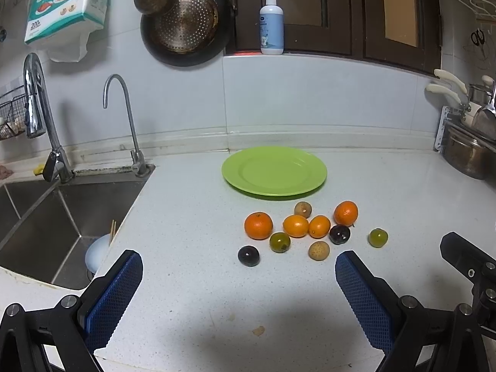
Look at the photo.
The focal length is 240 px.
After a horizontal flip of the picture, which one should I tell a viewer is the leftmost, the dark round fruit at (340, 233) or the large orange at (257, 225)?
The dark round fruit

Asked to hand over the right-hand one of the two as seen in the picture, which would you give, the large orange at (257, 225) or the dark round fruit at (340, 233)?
The dark round fruit

